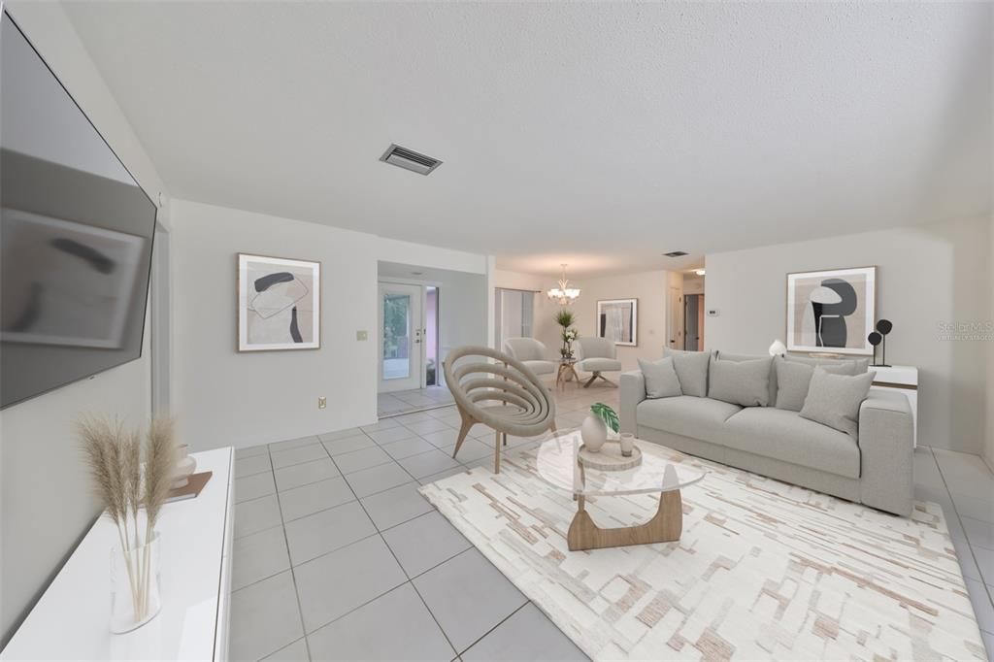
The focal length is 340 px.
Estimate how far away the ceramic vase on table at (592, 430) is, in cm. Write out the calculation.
Edges: (592, 412), (592, 452)
Actual size ≈ 24.6 cm
Size in the image = 452 − 412 = 40 px
Depth = focal length × actual size ÷ size in the image = 340 × 24.6 ÷ 40 = 209.1 cm
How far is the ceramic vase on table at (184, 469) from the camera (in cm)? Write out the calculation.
Edges: (184, 444), (178, 488)
Actual size ≈ 21.2 cm
Size in the image = √((184 − 178)² + (488 − 444)²) = 44 px
Depth = focal length × actual size ÷ size in the image = 340 × 21.2 ÷ 44 = 163.8 cm
